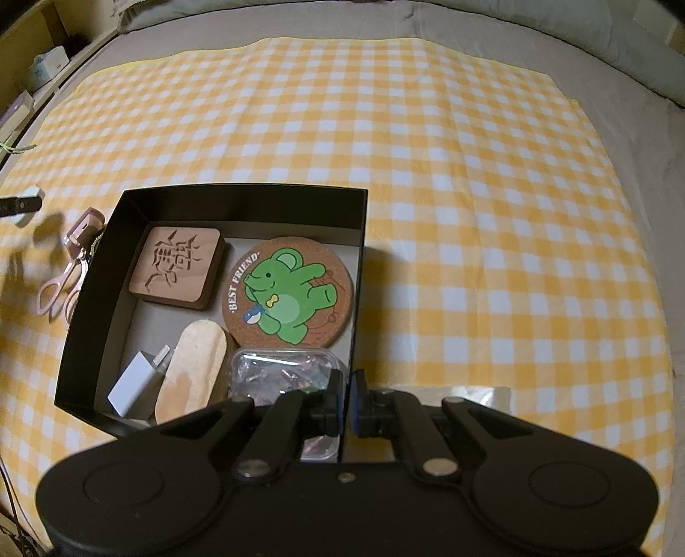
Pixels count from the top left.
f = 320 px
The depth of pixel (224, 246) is 0.26 m.
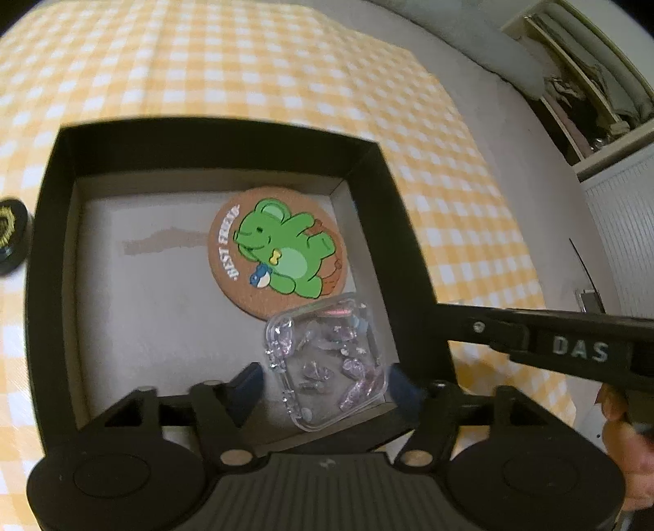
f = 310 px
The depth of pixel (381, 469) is 0.06 m.
